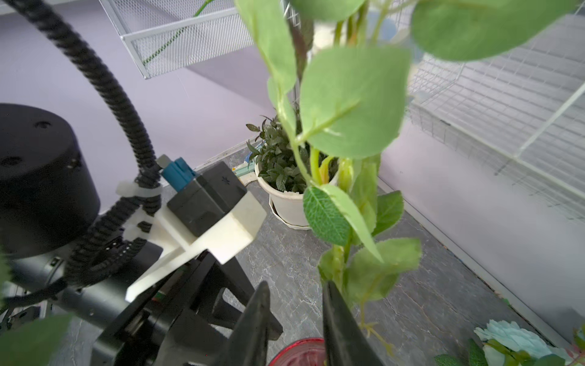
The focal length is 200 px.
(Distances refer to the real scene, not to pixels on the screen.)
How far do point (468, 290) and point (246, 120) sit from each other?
0.645 meters

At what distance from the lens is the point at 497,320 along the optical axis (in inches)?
12.93

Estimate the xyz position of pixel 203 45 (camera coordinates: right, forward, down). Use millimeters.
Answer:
(-155, 356, -216)

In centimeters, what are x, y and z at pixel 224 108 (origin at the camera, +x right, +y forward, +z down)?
(-19.8, 58.9, -18.9)

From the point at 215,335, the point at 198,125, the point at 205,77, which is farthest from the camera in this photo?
the point at 198,125

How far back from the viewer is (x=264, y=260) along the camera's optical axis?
0.420m

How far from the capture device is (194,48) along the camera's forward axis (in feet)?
1.152

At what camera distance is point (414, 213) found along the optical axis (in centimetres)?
45.4

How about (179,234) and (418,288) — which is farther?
(418,288)

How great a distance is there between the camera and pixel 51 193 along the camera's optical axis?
0.093 metres

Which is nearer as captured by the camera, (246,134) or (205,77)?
(205,77)

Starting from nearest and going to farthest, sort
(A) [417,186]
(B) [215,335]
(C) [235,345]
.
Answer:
(C) [235,345] → (B) [215,335] → (A) [417,186]

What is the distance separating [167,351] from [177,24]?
1.251ft

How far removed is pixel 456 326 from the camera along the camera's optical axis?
1.079 ft

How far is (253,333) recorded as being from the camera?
0.213 feet

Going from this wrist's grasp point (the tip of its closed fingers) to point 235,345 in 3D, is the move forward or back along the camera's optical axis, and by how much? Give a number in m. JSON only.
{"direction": "back", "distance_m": 0.034}

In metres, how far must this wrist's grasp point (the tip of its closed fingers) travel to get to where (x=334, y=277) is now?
0.030

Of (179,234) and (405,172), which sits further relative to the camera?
(405,172)

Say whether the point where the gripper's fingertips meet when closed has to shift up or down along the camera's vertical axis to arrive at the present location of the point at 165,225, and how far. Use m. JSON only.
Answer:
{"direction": "up", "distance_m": 0.027}

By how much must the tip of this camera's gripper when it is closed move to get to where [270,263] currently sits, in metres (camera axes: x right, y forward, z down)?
(-0.046, 0.320, 0.109)

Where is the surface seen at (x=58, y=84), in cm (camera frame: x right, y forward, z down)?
(-44.8, 38.9, -16.7)

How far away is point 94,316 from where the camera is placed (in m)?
0.131

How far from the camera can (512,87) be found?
26.3 cm

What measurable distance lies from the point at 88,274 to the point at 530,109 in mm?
458

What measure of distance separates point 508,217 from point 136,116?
1.589 feet

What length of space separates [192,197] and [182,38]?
33.8 cm

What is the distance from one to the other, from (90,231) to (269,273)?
33.5 centimetres
